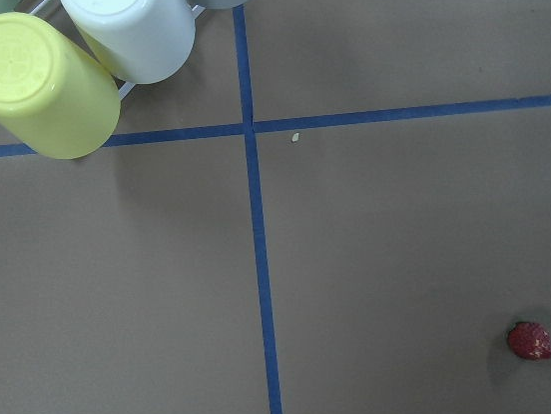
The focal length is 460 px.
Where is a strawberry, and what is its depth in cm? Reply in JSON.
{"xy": [529, 340], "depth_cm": 36.3}
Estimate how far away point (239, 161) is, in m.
0.400
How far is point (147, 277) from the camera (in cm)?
39.5
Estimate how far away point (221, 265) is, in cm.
39.5
